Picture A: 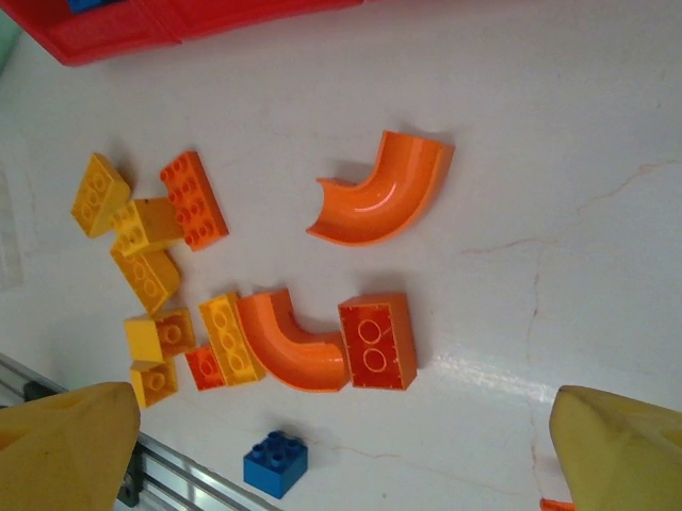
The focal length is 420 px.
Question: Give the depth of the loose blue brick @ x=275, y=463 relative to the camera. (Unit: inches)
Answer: 10.5 inches

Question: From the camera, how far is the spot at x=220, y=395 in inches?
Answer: 12.7 inches

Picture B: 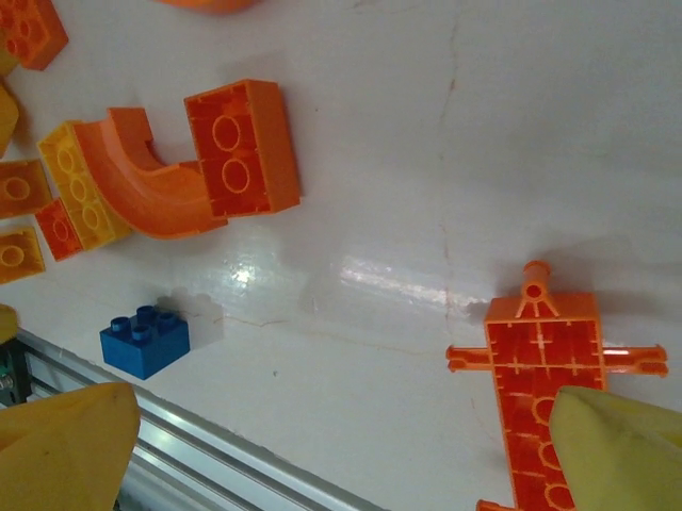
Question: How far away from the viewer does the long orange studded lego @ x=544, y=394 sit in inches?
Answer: 5.1 inches

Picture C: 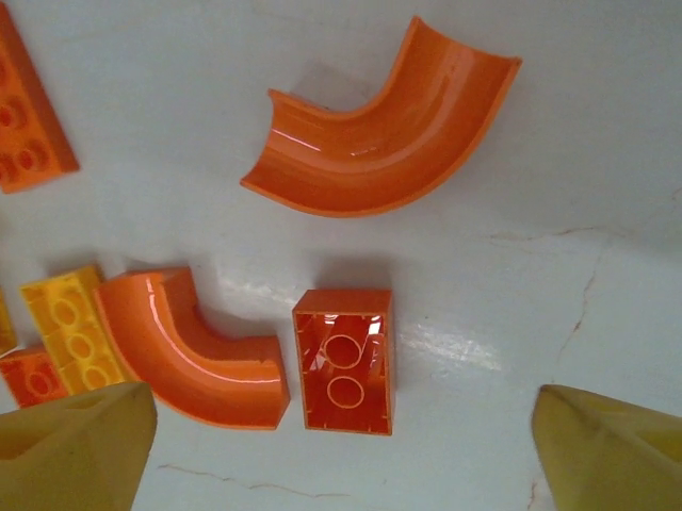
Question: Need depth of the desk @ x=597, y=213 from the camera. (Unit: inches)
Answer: 5.2 inches

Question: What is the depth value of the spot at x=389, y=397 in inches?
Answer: 5.5 inches

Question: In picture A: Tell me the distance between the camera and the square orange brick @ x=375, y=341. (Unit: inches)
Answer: 8.7 inches

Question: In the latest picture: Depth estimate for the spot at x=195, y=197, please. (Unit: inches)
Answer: 6.3 inches

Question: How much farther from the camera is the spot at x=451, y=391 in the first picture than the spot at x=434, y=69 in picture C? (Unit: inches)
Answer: 4.3 inches

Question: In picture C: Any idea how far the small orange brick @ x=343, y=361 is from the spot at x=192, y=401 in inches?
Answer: 2.8 inches

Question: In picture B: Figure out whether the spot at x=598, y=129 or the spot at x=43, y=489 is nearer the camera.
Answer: The spot at x=43, y=489

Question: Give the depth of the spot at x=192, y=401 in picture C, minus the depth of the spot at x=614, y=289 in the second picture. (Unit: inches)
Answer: 1.5 inches

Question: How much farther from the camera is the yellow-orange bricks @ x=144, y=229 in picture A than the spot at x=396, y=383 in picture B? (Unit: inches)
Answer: 3.7 inches

